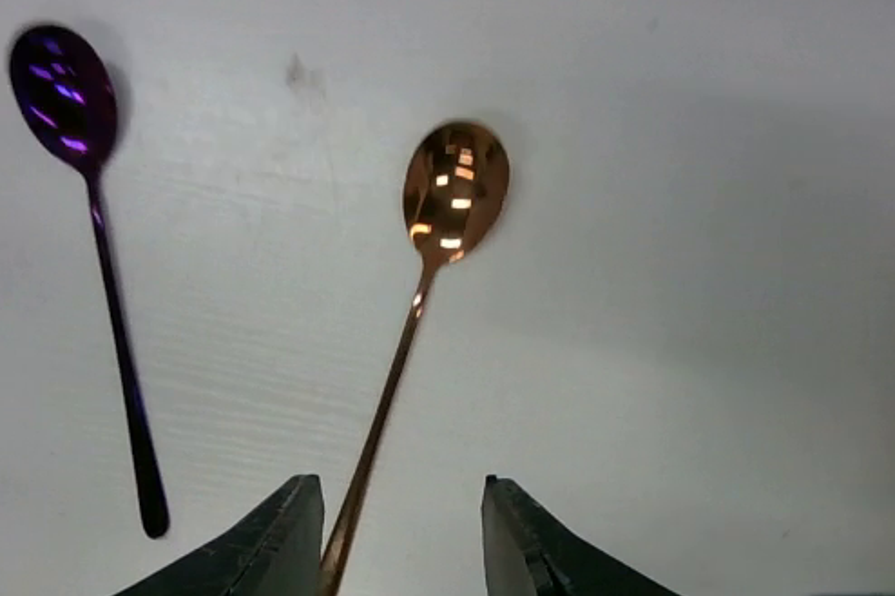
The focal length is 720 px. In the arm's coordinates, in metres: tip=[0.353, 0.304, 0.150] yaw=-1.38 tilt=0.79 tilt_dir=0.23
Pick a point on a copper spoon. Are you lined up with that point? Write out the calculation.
Copper spoon: at (461, 169)
Where the gripper would land if it went straight down: (422, 420)
Gap right in the picture ≈ 0.016 m
Gap up in the picture ≈ 0.095 m
Picture right, in the arm's axes = (cos(yaw), sin(yaw)) = (cos(-1.38), sin(-1.38)) = (0.190, -0.982)
Picture up, in the arm's axes = (-sin(yaw), cos(yaw)) = (0.982, 0.190)
Move = gap right × picture right + gap up × picture up = 0.016 × (0.190, -0.982) + 0.095 × (0.982, 0.190) = (0.096, 0.002) m
New position = tip + move = (0.353, 0.304) + (0.096, 0.002) = (0.449, 0.306) m
Length of the move = √(0.096² + 0.002²) = 0.096 m
Lined up (within 0.02 m)? 0.096 ≥ 0.02, so no
